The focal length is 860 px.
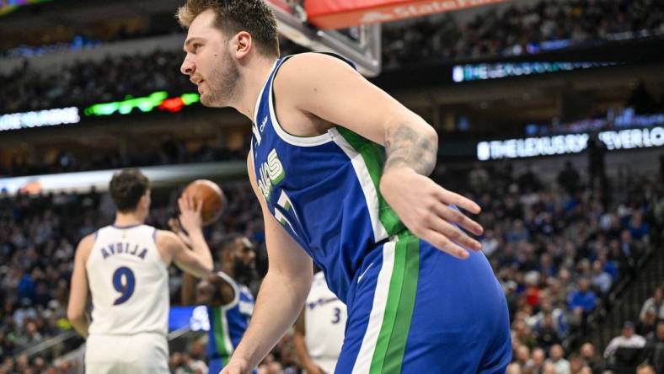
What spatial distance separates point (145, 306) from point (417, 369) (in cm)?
323

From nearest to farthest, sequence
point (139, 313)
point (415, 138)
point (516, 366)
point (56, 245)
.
point (415, 138), point (139, 313), point (516, 366), point (56, 245)

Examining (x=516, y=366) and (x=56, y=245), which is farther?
(x=56, y=245)

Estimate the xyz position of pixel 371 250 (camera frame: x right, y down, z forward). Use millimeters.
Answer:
(106, 172, 2314)

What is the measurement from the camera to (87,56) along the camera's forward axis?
29797mm

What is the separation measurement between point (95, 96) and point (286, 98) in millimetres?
25504

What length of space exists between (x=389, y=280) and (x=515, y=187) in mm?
17481

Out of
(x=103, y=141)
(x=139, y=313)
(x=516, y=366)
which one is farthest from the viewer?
(x=103, y=141)

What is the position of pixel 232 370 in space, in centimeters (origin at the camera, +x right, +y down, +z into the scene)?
(-30, 56, 260)

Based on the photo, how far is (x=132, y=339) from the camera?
5031mm

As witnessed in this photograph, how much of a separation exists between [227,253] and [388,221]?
3773 mm

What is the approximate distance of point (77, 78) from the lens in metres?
28.2

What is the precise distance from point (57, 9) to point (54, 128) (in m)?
5.64

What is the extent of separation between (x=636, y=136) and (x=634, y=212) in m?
3.41

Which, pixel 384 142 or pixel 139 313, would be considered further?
pixel 139 313

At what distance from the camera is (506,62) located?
67.3 ft

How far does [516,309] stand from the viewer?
13.4 m

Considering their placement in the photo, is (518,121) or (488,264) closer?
(488,264)

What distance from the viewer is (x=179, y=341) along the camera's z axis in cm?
1614

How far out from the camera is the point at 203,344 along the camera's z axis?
1454cm

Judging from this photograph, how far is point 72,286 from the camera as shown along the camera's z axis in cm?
522

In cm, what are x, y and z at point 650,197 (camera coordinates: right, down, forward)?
(635, 21, 1708)

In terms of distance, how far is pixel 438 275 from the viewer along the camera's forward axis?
2.21 metres
